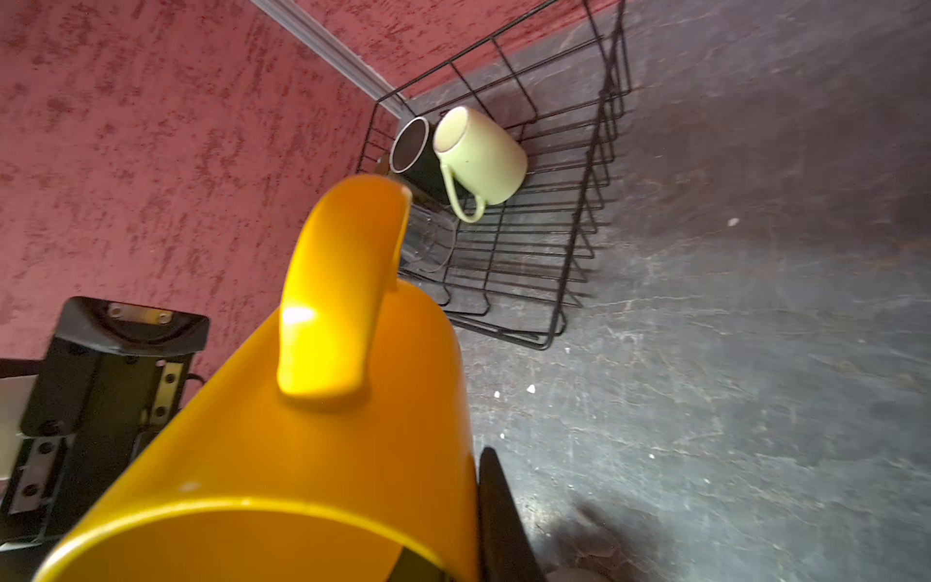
### Ignore everything else; how wide is the mug located at <483, 158>? (Unit: cm) Roughly is fine. Tell me briefly.
I'd say 12 cm.

### Camera-to-rack range? (Unit: cm) Roughly is fine. Tell me briefly.
Depth: 44 cm.

